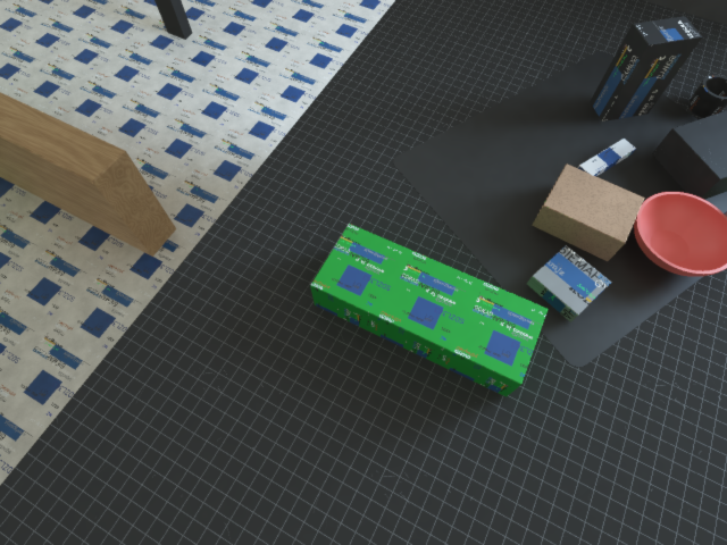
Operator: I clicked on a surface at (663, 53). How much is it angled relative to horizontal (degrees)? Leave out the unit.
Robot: 90
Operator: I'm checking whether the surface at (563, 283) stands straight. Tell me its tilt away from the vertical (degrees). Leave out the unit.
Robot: 90
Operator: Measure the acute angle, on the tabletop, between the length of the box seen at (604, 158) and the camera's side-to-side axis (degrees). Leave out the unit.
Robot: 34
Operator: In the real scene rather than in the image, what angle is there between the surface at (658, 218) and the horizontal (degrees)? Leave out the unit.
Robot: 36
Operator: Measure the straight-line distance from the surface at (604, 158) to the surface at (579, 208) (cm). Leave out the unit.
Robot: 13.2
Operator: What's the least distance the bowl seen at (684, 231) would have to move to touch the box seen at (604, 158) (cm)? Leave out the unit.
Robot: 7.6
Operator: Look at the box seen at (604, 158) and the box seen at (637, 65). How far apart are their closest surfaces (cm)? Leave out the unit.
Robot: 4.6
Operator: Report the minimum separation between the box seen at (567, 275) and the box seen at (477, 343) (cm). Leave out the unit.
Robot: 3.9
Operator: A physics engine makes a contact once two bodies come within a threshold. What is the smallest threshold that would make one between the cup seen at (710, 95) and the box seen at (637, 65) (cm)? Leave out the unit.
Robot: 6.6
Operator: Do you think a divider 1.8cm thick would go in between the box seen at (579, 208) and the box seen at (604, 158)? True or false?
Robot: true
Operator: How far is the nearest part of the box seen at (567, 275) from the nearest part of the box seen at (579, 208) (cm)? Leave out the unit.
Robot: 2.2
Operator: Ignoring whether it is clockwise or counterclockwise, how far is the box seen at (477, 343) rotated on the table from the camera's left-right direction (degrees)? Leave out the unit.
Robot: 27
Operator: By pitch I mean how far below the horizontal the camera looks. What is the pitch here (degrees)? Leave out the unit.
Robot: 62
